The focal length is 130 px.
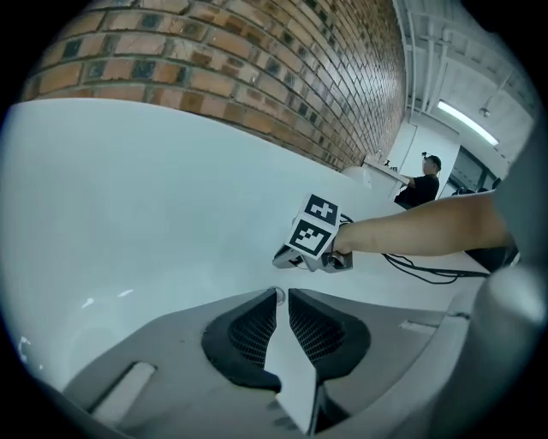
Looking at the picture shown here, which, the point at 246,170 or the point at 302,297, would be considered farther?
the point at 246,170

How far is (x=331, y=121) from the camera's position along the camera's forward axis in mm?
523

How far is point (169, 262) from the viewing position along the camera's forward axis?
0.935ft

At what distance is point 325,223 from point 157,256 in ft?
1.30

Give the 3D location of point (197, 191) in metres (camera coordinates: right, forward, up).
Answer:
(-0.191, 0.284, 0.070)

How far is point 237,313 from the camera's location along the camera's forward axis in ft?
0.21

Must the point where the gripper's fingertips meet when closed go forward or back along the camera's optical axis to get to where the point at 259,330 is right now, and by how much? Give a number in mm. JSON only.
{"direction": "back", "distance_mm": 33}

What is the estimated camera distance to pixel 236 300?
0.08 meters

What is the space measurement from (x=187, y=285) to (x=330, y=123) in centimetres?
88.6

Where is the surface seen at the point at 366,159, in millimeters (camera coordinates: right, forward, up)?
(942, 1103, 625)

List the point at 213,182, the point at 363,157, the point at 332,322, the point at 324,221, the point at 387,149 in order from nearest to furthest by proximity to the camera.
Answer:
the point at 332,322
the point at 324,221
the point at 213,182
the point at 363,157
the point at 387,149

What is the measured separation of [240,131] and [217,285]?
445mm

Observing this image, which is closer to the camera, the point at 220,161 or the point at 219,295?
the point at 220,161

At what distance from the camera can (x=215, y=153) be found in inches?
10.63

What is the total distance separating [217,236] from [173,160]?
24.0 centimetres

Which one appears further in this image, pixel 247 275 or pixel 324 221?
pixel 247 275

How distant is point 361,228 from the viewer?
0.628 ft

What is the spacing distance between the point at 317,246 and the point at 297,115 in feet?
1.57

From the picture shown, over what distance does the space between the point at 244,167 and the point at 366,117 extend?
1035 millimetres

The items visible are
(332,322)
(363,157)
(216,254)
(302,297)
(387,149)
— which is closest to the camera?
(332,322)

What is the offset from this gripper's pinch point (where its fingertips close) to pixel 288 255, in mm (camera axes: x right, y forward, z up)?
(18, 152, -21)

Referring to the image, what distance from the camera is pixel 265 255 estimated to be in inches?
18.09

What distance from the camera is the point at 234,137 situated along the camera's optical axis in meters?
0.28

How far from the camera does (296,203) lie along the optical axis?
0.47m

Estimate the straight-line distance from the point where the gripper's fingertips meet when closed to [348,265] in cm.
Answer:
19.3

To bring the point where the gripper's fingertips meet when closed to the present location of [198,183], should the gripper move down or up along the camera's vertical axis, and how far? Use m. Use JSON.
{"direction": "up", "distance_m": 0.141}

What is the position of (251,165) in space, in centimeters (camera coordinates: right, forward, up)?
(-7.0, 35.1, 15.9)
